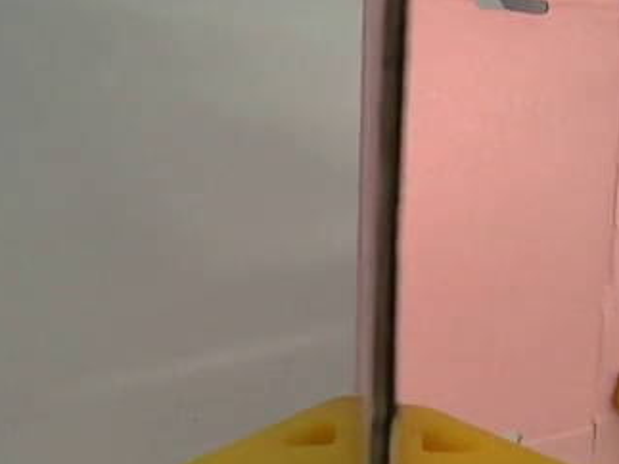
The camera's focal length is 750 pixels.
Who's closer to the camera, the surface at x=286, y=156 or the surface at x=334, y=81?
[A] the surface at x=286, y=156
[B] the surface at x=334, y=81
[A]
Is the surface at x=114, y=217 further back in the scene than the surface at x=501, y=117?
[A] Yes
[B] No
[A]
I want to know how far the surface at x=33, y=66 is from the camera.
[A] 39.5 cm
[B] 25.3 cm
[A]
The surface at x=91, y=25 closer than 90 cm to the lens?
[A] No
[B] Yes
[B]
